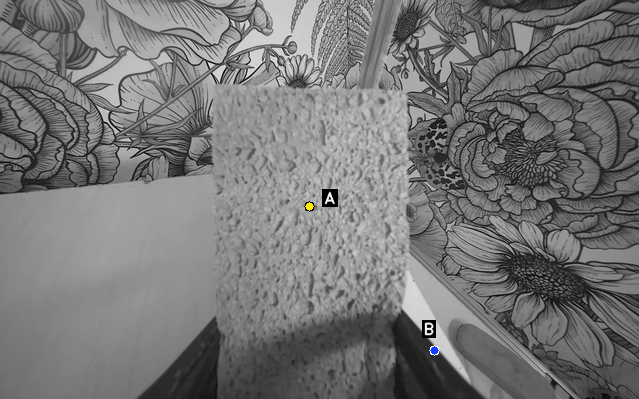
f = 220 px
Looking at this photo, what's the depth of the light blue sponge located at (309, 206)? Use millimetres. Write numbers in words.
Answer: seventy-six millimetres
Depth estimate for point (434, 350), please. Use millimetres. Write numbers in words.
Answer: sixty-eight millimetres
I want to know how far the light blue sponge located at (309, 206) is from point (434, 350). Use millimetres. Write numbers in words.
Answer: fifty-six millimetres
